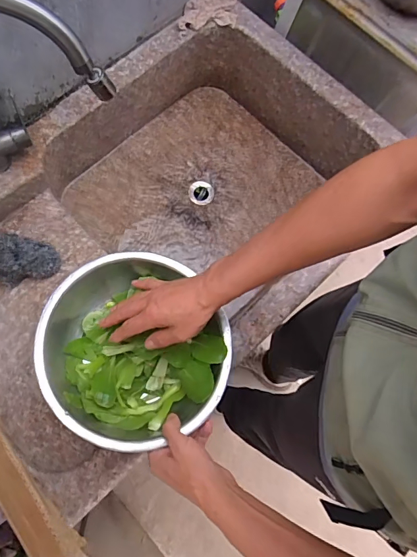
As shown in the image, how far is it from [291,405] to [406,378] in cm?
54.2

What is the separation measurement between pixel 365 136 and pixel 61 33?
1.898 ft

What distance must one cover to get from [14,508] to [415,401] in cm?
36.2

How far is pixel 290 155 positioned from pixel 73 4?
21.98 inches

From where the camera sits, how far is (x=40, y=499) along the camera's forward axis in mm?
357

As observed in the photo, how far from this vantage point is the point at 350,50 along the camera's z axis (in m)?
0.793

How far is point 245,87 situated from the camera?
3.013ft

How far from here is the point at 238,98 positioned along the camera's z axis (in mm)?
962

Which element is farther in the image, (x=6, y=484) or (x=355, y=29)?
(x=355, y=29)

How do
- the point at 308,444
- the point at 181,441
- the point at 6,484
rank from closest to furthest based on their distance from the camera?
the point at 6,484 → the point at 181,441 → the point at 308,444

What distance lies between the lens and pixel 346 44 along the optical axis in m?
0.792

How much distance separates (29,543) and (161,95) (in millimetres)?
812

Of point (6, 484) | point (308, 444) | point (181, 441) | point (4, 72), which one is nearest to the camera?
point (6, 484)

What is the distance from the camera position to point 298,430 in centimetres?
73.3

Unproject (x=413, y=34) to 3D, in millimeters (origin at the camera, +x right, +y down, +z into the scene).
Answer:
(323, -402, 707)

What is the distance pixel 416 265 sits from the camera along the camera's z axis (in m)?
0.397

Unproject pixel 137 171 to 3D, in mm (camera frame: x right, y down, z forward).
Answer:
(-165, -243, 889)

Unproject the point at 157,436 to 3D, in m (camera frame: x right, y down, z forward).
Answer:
(-0.073, 0.198, 0.542)

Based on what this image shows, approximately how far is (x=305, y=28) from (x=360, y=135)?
23.5 cm

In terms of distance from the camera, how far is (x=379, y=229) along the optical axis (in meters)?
0.416

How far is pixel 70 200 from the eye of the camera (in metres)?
0.841

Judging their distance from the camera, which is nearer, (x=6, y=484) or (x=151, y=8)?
(x=6, y=484)
